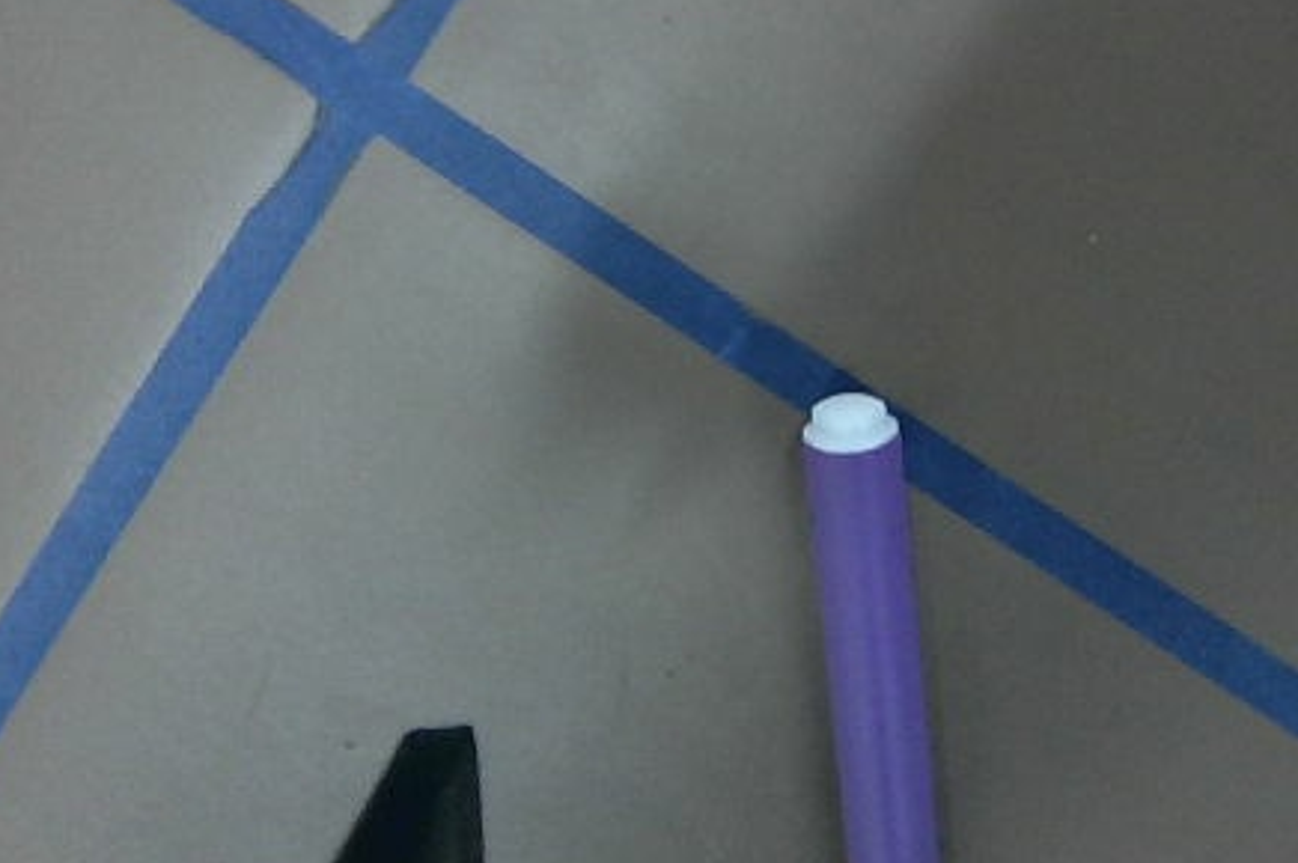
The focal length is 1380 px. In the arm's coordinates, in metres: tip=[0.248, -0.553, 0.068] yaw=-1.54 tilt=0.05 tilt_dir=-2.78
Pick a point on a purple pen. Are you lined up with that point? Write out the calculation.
Purple pen: at (852, 444)
Where the gripper would land: (859, 555)
Gap right in the picture ~ -0.001 m
Gap up in the picture ~ 0.019 m
Picture right, in the arm's axes = (cos(yaw), sin(yaw)) = (cos(-1.54), sin(-1.54)) = (0.031, -1.000)
Picture up, in the arm's axes = (-sin(yaw), cos(yaw)) = (1.000, 0.031)
Move = gap right * picture right + gap up * picture up = -0.001 * (0.031, -1.000) + 0.019 * (1.000, 0.031) = (0.019, 0.002) m
Goal = tip + move = (0.248, -0.553) + (0.019, 0.002) = (0.267, -0.551) m
Distance to move = sqrt(0.019**2 + 0.002**2) = 0.019 m
Lined up (within 0.02 m)? 0.019 < 0.02, so yes
